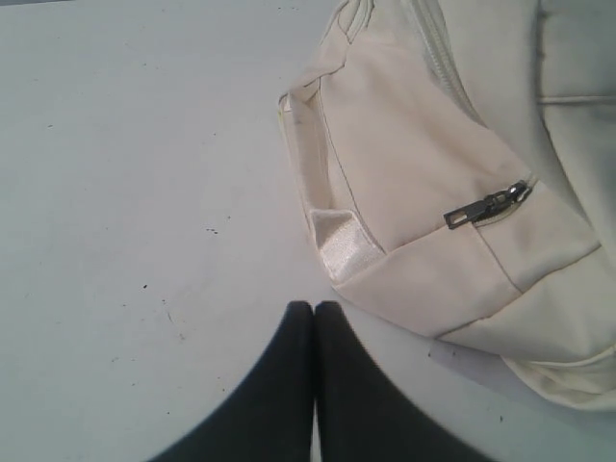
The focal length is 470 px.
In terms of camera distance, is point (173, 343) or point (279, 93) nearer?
point (173, 343)

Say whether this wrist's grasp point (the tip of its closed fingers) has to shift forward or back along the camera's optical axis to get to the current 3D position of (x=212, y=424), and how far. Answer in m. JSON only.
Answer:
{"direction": "back", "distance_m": 0.052}

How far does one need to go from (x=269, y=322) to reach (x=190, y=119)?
0.771ft

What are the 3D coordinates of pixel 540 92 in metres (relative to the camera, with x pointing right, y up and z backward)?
(0.079, 0.040, -0.162)

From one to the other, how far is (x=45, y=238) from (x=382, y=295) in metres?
0.240

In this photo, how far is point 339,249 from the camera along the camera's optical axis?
28.1 cm

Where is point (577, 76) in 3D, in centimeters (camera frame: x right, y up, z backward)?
(8.8, 4.3, -15.6)

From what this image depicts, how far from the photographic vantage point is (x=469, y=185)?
0.256 metres

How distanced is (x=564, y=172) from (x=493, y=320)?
0.265 ft

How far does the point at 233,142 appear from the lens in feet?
1.348

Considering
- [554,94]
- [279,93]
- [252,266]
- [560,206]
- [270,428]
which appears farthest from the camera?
[279,93]

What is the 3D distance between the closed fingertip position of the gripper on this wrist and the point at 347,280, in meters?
0.158

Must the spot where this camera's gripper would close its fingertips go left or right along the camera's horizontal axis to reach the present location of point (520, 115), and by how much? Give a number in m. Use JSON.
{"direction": "right", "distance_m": 0.074}

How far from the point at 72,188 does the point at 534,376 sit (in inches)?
13.51

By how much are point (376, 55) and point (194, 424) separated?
26.7 cm

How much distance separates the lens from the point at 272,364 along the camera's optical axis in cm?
8.6

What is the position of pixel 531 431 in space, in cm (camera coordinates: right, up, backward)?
(10.9, -10.7, -23.1)

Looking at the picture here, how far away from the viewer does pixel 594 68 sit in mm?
154

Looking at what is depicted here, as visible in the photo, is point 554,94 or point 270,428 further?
point 554,94

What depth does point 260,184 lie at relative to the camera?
370mm

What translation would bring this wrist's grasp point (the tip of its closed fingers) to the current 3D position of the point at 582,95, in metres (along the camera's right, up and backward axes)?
(0.089, 0.069, -0.037)

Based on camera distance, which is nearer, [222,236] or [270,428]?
[270,428]

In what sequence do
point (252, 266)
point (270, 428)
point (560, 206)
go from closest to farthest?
point (270, 428) → point (560, 206) → point (252, 266)

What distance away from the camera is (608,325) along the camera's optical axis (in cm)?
18.4

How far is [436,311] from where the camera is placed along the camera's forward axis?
0.238 metres

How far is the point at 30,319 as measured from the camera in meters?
0.288

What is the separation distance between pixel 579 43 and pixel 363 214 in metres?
0.146
